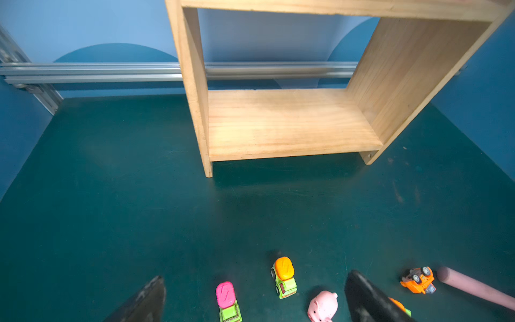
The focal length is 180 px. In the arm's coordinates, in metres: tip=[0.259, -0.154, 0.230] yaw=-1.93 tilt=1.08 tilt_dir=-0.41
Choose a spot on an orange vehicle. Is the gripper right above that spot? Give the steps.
Orange vehicle: pixel (419, 280)
Going straight down, the gripper lands at: (238, 303)
Offset right in the picture: about 0.293 m
Offset up in the picture: about 0.027 m
Picture right, in the arm's axes = (cos(yaw), sin(yaw)) = (cos(-1.93), sin(-1.93)) = (-0.352, -0.936)
Picture up, in the arm's axes = (-sin(yaw), cos(yaw)) = (0.936, -0.352)
Move = offset right * picture right + offset up * picture up = 0.293 * (-0.352, -0.936) + 0.027 * (0.936, -0.352) = (-0.078, -0.284) m
Target = tip + move = (0.259, -0.154) + (-0.078, -0.284) = (0.181, -0.438) m
Length of the move = sqrt((-0.078)^2 + (-0.284)^2) = 0.295 m
Lined up (within 0.02 m)? 0.295 >= 0.02, so no
